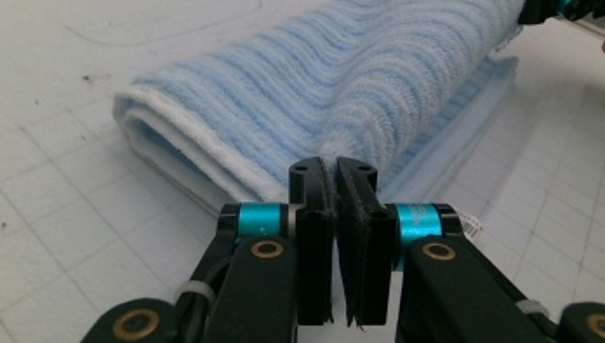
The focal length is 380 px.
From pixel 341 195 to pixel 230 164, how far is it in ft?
0.161

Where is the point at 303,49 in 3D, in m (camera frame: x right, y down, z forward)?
(0.000, -0.063, 0.195)

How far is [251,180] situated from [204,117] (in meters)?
0.036

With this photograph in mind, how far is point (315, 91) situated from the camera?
182 mm

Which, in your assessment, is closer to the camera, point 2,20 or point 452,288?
point 452,288

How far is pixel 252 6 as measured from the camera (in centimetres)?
29.2

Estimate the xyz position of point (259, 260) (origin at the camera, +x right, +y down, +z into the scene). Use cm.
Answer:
(-0.8, 1.6, 6.6)

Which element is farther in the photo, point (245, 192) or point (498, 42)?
point (498, 42)

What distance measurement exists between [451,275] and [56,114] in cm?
17.0

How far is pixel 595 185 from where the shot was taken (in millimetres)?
226

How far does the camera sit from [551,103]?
298 mm

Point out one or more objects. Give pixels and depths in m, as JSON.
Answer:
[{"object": "blue striped towel", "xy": [341, 75], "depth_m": 0.190}]

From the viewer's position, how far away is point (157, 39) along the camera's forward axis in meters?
0.223

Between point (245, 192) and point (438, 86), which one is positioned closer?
point (245, 192)

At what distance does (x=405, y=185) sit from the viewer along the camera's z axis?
7.11 inches

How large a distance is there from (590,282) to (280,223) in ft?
0.523

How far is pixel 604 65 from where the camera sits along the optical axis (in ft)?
1.335

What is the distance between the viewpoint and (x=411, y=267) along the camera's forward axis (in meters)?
0.070
